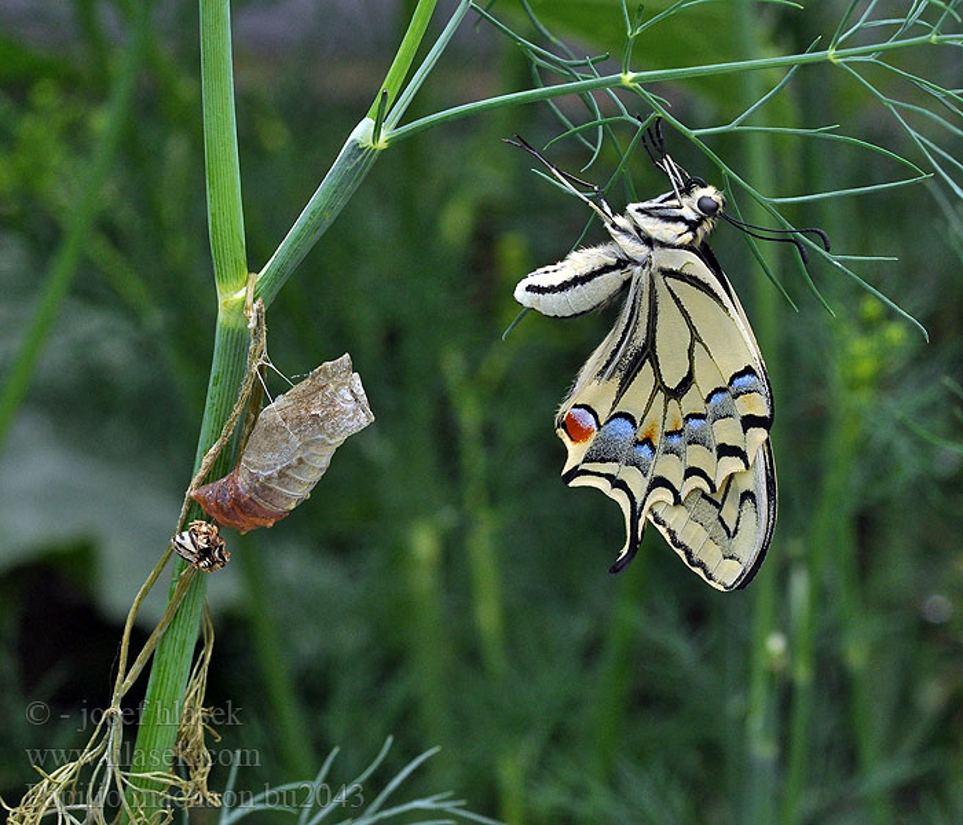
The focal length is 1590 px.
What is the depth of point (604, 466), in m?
0.221
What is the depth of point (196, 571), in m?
0.176
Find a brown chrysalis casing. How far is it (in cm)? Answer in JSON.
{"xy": [289, 448], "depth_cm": 17.4}
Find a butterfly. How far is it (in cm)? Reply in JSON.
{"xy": [666, 380], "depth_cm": 22.7}
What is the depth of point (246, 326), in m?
0.174
